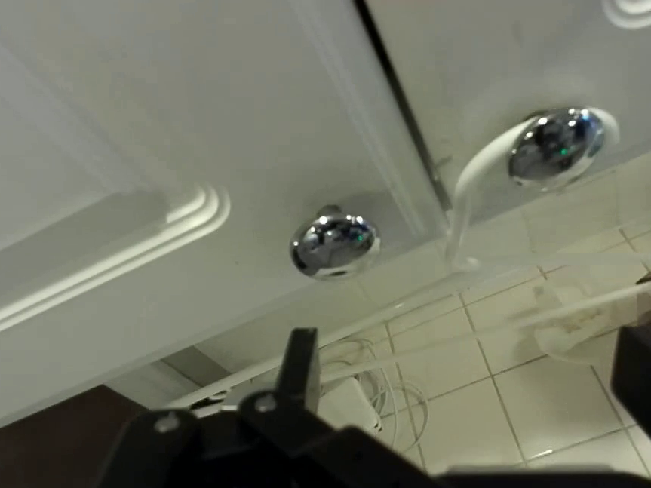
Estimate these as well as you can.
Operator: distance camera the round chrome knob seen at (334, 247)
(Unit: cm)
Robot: About 18.8 cm.
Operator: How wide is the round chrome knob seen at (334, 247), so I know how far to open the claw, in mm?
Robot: The round chrome knob seen at (334, 247): about 29 mm.
